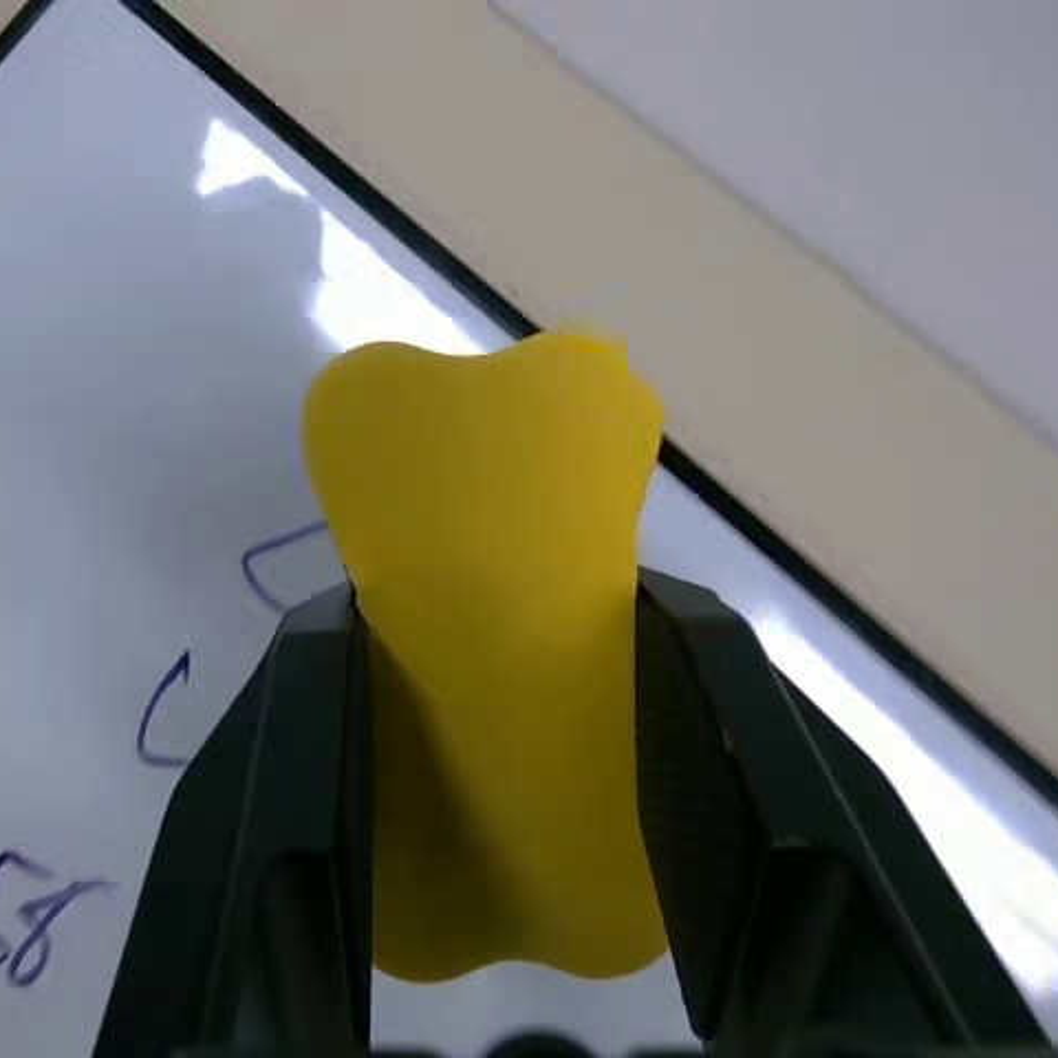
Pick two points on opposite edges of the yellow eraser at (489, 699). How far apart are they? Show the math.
True span ≈ 6.2 cm
Opposite edges: (481, 357), (496, 958)
Apparent span = √((496 − 481)² + (958 − 357)²) = 601 px
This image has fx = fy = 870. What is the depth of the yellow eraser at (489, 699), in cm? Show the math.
Distance from the camera = focal length × true span ÷ apparent span = 870 × 6.2 ÷ 601 = 9.0 cm
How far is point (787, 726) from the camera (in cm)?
6.8
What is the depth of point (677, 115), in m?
0.170
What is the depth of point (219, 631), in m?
0.163
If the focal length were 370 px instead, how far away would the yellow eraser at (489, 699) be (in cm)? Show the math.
Distance from the camera = focal length × true span ÷ apparent span = 370 × 6.2 ÷ 601 = 3.8 cm
